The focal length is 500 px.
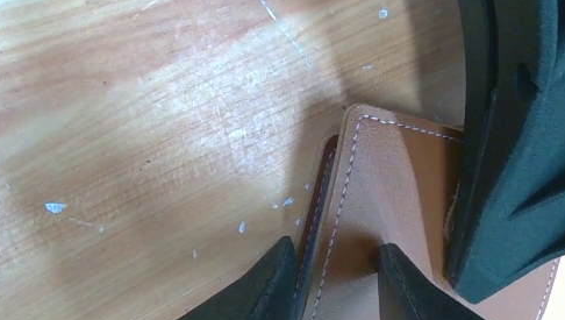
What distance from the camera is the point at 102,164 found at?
128 millimetres

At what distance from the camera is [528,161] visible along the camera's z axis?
12.3 centimetres

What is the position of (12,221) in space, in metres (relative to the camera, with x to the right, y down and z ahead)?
(-0.062, 0.014, 0.122)

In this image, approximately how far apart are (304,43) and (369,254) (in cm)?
6.3

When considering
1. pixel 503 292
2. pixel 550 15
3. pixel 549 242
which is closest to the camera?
pixel 550 15

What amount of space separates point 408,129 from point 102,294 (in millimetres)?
93

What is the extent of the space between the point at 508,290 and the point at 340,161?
0.272 ft

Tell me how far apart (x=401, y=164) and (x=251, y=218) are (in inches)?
1.81

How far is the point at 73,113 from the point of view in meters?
0.12

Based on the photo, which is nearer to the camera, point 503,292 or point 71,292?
point 71,292

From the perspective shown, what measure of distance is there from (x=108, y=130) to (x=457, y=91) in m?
0.11

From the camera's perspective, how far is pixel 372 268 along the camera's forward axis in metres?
0.15

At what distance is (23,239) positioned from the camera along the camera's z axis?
0.406ft

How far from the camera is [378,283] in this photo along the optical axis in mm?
149

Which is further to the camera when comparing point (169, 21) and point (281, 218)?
point (281, 218)

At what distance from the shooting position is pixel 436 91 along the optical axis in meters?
0.17

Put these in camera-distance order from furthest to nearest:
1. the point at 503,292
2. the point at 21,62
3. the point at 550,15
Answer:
1. the point at 503,292
2. the point at 21,62
3. the point at 550,15

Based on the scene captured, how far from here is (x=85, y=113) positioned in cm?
12.4

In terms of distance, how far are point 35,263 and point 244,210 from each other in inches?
2.09

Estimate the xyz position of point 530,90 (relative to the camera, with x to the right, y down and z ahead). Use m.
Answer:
(0.055, -0.015, 0.106)

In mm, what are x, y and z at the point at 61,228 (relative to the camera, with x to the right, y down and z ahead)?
(-53, 17, 127)

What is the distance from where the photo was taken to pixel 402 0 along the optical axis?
6.01 inches
